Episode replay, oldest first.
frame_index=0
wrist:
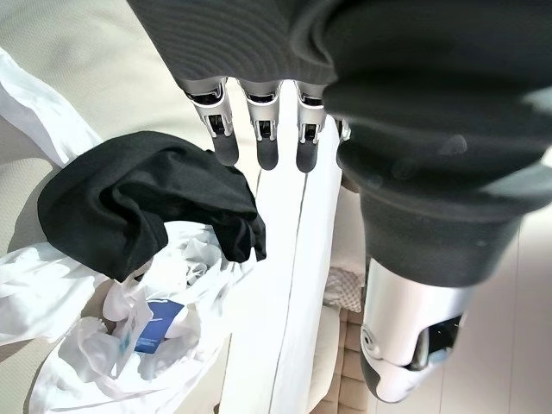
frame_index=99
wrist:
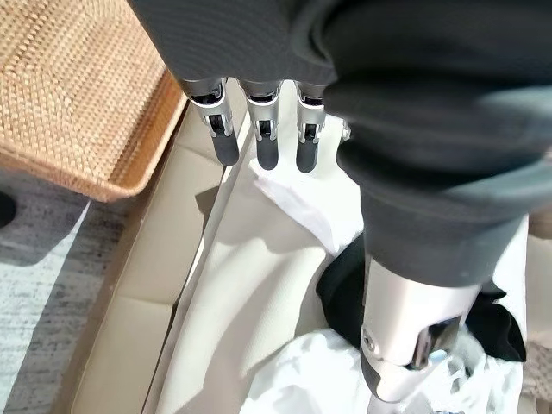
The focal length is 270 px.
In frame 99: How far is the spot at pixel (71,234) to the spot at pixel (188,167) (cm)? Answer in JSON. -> {"answer_cm": 27.6}
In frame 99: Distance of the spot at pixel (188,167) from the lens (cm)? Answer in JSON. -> {"answer_cm": 40.7}
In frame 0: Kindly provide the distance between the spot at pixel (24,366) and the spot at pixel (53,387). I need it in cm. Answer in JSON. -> {"answer_cm": 3.9}
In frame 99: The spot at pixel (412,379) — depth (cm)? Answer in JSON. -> {"answer_cm": 8.9}
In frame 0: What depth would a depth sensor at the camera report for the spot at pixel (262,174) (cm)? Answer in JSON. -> {"answer_cm": 67.3}
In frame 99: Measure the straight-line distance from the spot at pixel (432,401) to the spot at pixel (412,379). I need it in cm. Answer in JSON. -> {"answer_cm": 25.2}
